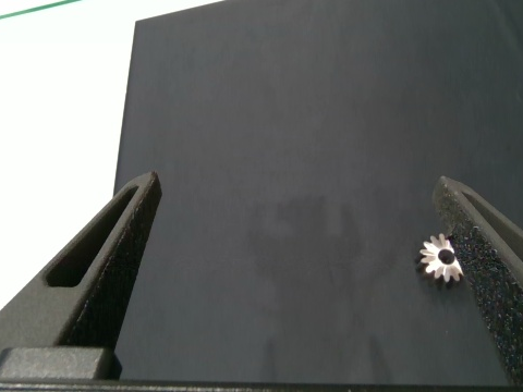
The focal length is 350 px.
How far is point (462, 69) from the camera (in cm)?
49.8
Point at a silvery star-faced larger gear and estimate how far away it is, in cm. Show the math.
Pixel: (444, 266)
Endpoints: (430, 239), (448, 281)
Apparent size = sqrt((448 - 430)**2 + (281 - 239)**2) = 46 px
Physical size ~ 4.5 cm
Depth = focal length * physical size / apparent size = 350 * 4.5 / 46 = 34.2 cm
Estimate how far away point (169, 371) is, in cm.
38.4
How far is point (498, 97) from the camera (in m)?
0.47
